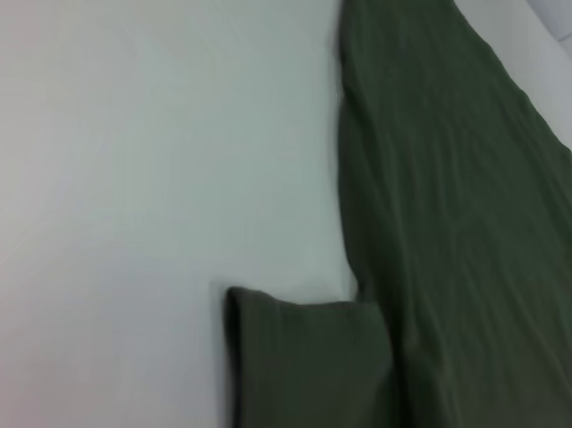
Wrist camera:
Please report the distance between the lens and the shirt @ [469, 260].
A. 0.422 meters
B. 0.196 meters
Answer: A
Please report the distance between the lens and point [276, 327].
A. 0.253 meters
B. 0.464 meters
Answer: A
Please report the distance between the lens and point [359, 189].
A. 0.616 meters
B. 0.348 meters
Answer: B
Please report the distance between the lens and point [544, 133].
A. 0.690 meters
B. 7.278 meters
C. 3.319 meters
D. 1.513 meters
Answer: A
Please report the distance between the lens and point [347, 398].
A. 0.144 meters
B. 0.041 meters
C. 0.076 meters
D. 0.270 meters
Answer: D
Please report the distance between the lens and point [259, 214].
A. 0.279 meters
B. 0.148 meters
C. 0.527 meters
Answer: A
